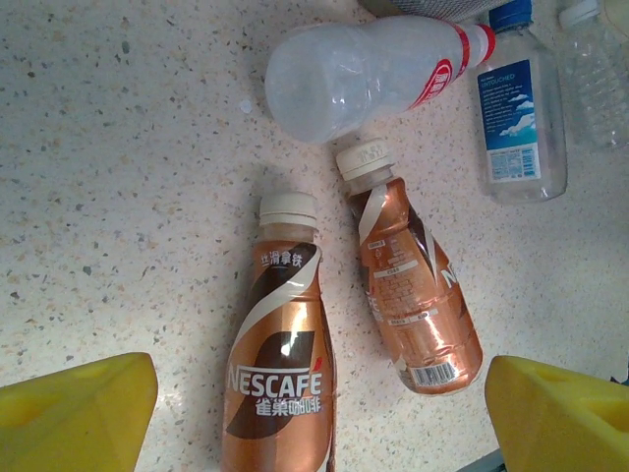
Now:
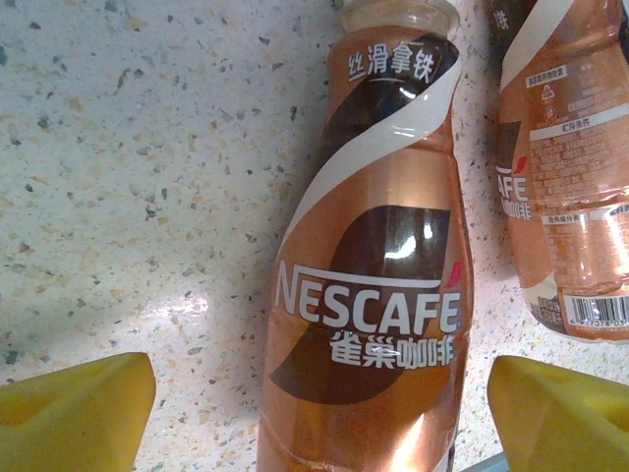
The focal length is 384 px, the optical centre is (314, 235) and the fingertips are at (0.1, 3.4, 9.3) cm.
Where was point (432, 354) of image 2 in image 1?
[307, 407]
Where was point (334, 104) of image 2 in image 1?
[256, 276]
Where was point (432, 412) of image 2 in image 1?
[312, 438]
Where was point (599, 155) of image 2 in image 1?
[406, 287]
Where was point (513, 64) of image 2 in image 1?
[362, 235]
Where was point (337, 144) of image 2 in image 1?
[257, 299]
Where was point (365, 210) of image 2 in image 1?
[270, 334]
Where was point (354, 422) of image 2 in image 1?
[269, 447]
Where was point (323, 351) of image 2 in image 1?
[252, 409]
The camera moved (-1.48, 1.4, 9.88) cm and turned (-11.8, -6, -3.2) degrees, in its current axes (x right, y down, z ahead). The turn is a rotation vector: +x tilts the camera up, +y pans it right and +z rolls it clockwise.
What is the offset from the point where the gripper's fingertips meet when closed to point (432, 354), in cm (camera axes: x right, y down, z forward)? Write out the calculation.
Match in image 1: (307, 407)
Lens distortion: small
Without the rotation = (307, 407) rotated by (11.8, 6, 3.2) degrees = (340, 320)
Parallax in x = 340 - 432 = -92 px
Pixels from centre = 340 - 314 = 26 px
Depth = (focal length · move right - pixels from centre · move ahead) / parallax = (384 · (-1.48) - 26 · 9.88) / (-92) = (-568.32 - 256.88) / (-92) = -825.2 / (-92) = 9.0 cm
Right of the camera = (x - centre x) · depth / focal length = (432 - 314) · 9.0 / 384 = 2.8 cm
Down from the camera = (y - centre y) · depth / focal length = (354 - 235) · 9.0 / 384 = 2.8 cm
Offset = (right, down, depth) - fingertips = (2.8, 2.8, 9.0) - (0.1, 3.4, 9.3) = (2.7, -0.6, -0.3) cm
Between the fingers? maybe
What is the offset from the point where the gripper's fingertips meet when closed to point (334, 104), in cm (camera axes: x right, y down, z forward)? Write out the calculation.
Match in image 1: (256, 276)
Lens distortion: small
Without the rotation = (256, 276) rotated by (11.8, 6, 3.2) degrees = (297, 194)
Parallax in y = 194 - 104 = 90 px
Pixels from centre = 194 - 235 = -41 px
Depth = (focal length · move down - pixels from centre · move ahead) / parallax = (384 · 1.4 - (-41) · 9.88) / 90 = (537.6 - (-405.08)) / 90 = 942.68 / 90 = 10.5 cm
Right of the camera = (x - centre x) · depth / focal length = (334 - 314) · 10.5 / 384 = 0.5 cm
Down from the camera = (y - centre y) · depth / focal length = (104 - 235) · 10.5 / 384 = -3.6 cm
Offset = (right, down, depth) - fingertips = (0.5, -3.6, 10.5) - (0.1, 3.4, 9.3) = (0.4, -7.0, 1.2) cm
Between the fingers? no
